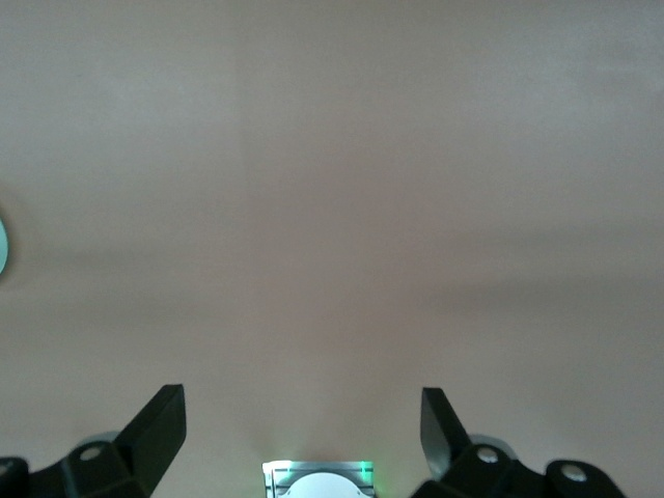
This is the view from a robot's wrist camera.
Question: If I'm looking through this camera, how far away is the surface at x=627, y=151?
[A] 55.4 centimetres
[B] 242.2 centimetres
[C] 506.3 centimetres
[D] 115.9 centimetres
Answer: A

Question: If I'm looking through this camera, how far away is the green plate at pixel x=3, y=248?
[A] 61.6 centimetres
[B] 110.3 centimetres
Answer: A

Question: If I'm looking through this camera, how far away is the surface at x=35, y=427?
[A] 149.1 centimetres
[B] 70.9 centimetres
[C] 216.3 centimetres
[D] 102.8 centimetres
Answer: B

